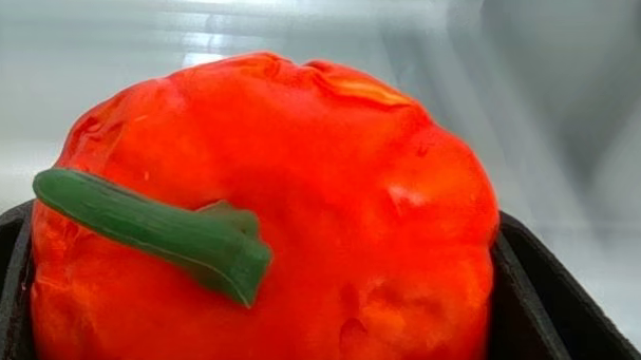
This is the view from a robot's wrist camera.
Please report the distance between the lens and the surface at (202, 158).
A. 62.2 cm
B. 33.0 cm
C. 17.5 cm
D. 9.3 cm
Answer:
D
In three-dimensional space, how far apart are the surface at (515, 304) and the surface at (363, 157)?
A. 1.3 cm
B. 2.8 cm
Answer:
B
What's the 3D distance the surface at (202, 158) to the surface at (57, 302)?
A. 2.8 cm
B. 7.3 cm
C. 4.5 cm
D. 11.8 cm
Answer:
A
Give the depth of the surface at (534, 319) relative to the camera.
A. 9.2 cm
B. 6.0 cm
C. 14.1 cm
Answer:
A
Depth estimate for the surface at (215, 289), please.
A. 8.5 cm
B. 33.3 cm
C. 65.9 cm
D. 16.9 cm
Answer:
A
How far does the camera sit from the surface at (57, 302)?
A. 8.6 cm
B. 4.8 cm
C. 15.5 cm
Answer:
A
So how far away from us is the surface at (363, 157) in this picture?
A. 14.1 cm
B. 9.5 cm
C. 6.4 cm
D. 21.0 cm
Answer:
B
